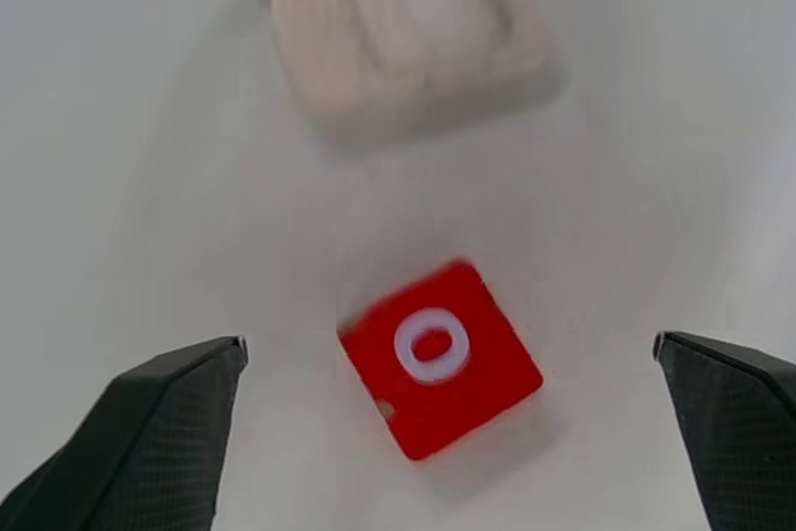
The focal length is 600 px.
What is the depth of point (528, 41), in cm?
15.5
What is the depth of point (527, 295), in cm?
13.9
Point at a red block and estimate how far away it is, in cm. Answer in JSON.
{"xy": [439, 355], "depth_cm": 12.8}
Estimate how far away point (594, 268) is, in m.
0.142
